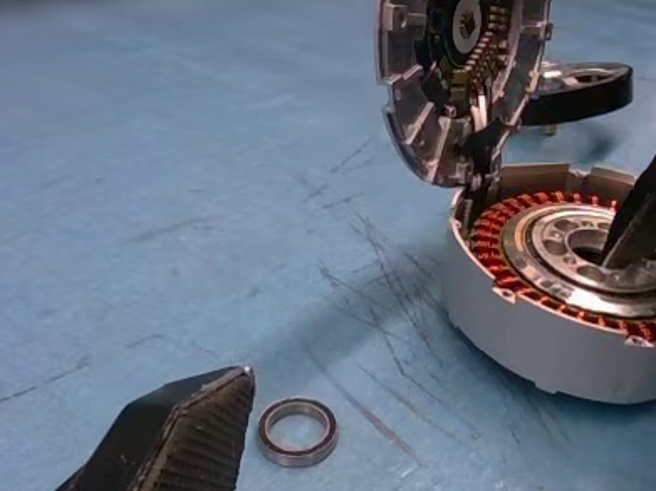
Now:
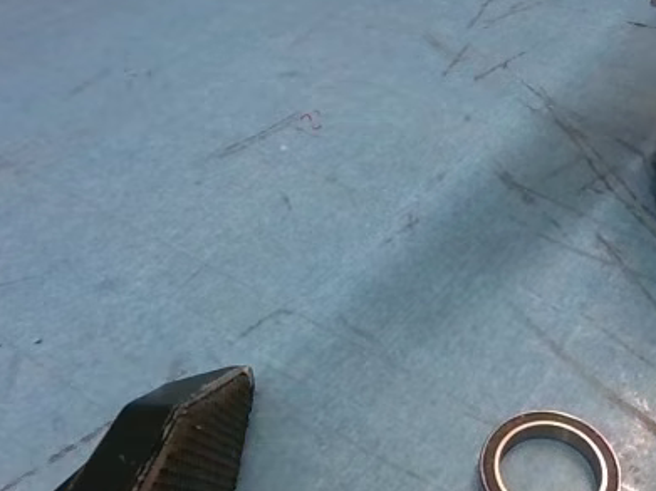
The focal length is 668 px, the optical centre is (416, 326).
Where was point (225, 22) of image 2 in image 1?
[161, 150]
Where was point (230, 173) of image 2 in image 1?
[144, 252]
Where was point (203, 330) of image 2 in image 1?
[106, 344]
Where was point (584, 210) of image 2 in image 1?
[368, 294]
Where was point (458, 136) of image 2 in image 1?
[305, 243]
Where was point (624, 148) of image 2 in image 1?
[408, 259]
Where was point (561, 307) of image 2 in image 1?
[338, 349]
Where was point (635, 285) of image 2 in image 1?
[388, 341]
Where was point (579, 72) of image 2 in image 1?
[400, 211]
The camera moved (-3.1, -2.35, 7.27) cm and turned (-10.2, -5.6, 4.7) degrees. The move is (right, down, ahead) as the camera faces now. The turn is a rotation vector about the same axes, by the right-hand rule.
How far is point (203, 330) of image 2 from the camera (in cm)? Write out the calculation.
Match in image 1: (106, 344)
Lens distortion: small
Corrected for the turn = (106, 344) rotated by (10.2, 5.6, -4.7) degrees = (178, 248)
Shift in y = 248 - 330 = -82 px
Pixels from centre = 248 - 326 = -78 px
Depth = (focal length · move down - pixels from centre · move ahead) / shift = (668 · (-2.35) - (-78) · 7.27) / (-82) = (-1569.8 - (-567.06)) / (-82) = -1002.74 / (-82) = 12.2 cm
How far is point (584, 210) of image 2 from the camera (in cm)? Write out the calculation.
Match in image 1: (368, 294)
Lens distortion: small
Corrected for the turn = (368, 294) rotated by (10.2, 5.6, -4.7) degrees = (426, 174)
Shift in x = 426 - 584 = -158 px
Pixels from centre = 426 - 416 = 10 px
Depth = (focal length · move right - pixels from centre · move ahead) / shift = (668 · (-3.1) - 10 · 7.27) / (-158) = (-2070.8 - 72.7) / (-158) = -2143.5 / (-158) = 13.6 cm
